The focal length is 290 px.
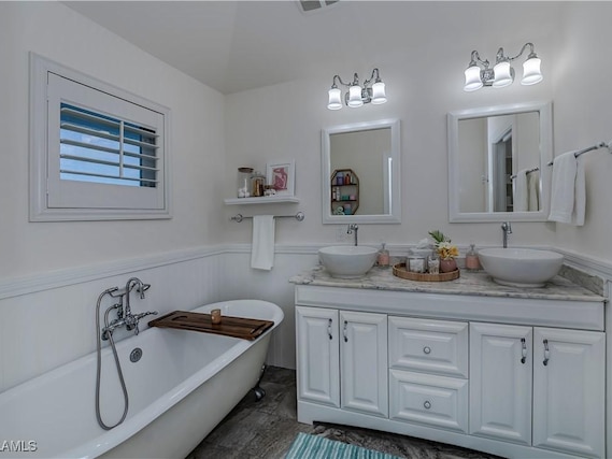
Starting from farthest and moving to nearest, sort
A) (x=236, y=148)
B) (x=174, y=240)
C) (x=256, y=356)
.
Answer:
(x=236, y=148) > (x=174, y=240) > (x=256, y=356)

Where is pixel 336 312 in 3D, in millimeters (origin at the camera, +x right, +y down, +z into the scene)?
(177, 489, 1718)

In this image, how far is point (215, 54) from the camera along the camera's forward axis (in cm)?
220

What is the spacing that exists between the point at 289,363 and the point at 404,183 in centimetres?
173

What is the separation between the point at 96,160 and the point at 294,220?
1381 millimetres

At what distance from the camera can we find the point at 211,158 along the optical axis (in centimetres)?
254

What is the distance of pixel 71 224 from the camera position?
154cm

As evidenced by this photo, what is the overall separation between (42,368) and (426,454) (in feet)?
6.54

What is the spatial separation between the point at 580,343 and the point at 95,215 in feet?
8.29

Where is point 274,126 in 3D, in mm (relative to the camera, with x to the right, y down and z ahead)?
(-268, -882, 2489)

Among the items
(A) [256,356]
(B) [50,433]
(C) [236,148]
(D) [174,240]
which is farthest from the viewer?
(C) [236,148]

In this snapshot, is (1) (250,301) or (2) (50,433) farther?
(1) (250,301)

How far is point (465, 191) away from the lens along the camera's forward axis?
78.8 inches

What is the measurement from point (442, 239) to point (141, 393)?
2056mm

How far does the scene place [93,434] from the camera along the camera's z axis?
143 centimetres

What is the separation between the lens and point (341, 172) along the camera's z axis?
90.2 inches

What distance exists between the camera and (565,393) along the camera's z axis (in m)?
1.35

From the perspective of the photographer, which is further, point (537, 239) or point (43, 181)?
point (537, 239)

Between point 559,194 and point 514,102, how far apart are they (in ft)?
2.43

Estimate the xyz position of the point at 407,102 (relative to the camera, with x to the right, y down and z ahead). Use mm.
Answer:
(736, -925, 2120)

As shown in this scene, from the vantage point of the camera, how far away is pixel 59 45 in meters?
1.49

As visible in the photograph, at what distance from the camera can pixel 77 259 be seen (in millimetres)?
1571

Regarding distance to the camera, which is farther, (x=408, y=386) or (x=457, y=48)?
(x=457, y=48)
